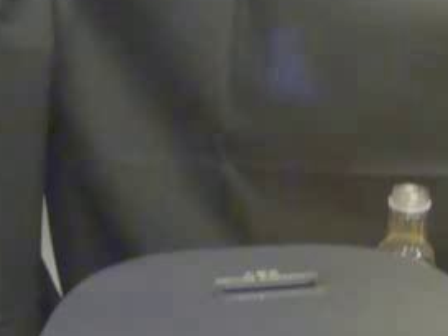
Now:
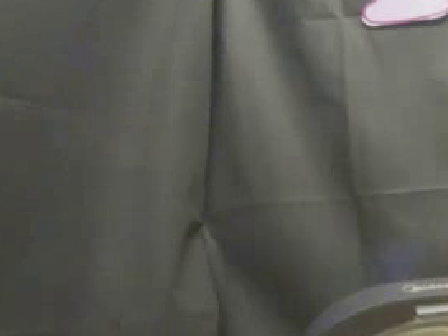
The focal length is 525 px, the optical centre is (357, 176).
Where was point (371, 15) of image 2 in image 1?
out of view
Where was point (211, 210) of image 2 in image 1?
out of view
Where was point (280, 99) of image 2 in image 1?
out of view
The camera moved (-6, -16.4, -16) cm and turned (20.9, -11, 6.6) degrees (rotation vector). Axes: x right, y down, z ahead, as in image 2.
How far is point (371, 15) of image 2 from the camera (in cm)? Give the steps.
Same point in image 1: out of view, so can't triangulate
Estimated depth ≈ 108.1 cm
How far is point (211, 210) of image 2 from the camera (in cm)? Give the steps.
Same point in image 1: out of view, so can't triangulate
Estimated depth ≈ 106.5 cm
